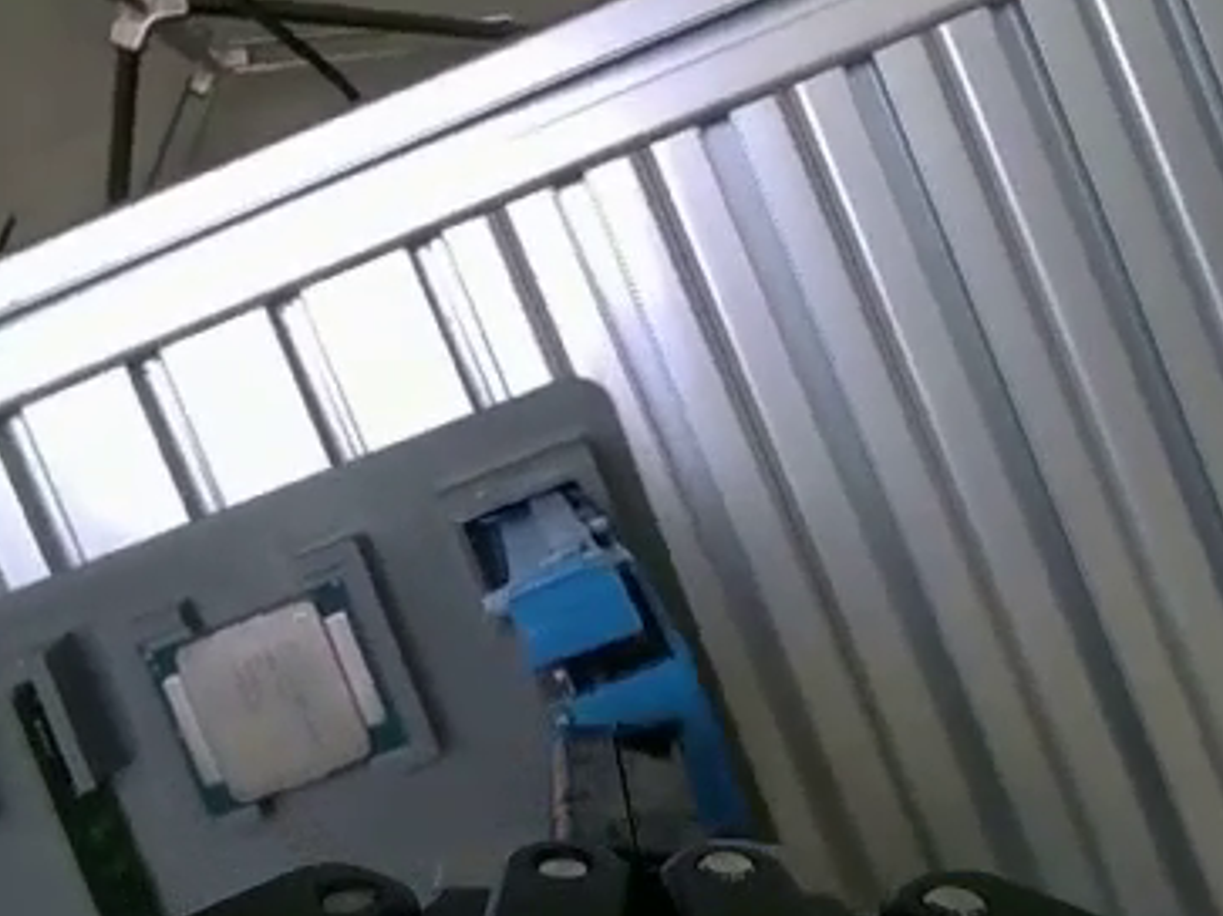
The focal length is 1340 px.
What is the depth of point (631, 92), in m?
0.340
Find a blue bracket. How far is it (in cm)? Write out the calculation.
Pixel: (571, 594)
Opposite edges: (556, 713), (683, 637)
Size in pixels = √((683 - 556)² + (713 - 637)²) = 148 px
Real size ≈ 2.1 cm
Distance from the camera = focal length · real size / size in pixels = 1340 · 2.1 / 148 = 19.0 cm
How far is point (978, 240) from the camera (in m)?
0.341
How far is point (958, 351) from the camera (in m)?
0.342
